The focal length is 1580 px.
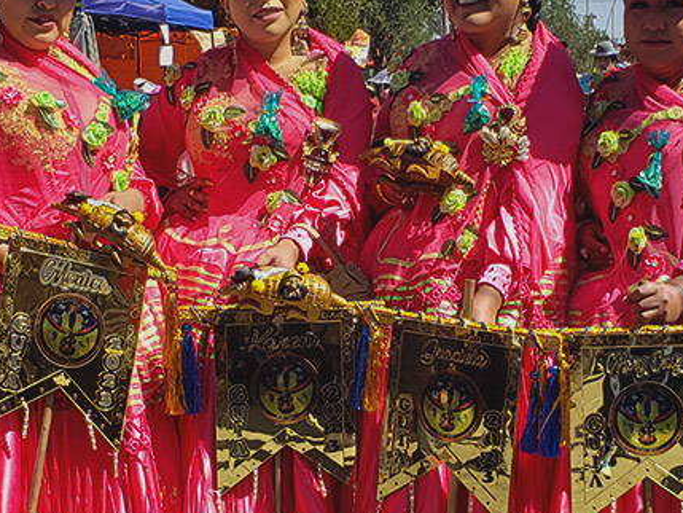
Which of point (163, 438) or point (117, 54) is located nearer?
point (163, 438)

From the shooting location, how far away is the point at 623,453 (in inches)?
142

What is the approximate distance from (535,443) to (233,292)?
31.8 inches

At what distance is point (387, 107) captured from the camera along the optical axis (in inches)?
161

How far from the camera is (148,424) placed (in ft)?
12.8

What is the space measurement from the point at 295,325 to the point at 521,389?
22.5 inches

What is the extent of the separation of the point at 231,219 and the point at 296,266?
275 millimetres

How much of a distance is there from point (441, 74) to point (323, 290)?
66cm

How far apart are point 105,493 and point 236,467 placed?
0.32m

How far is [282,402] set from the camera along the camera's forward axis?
3.85 m

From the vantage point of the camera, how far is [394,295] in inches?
155

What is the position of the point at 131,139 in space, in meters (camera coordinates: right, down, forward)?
(-0.54, -0.30, 4.03)

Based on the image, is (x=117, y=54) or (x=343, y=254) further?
(x=117, y=54)

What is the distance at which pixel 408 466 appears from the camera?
3.75m

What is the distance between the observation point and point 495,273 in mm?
3802

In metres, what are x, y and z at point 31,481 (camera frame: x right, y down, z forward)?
(-0.75, 0.54, 3.75)

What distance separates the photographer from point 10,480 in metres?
3.74

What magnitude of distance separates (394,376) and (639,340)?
23.3 inches

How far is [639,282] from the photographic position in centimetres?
368

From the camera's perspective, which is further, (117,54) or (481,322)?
(117,54)

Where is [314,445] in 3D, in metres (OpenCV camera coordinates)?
(-0.07, 0.46, 3.86)
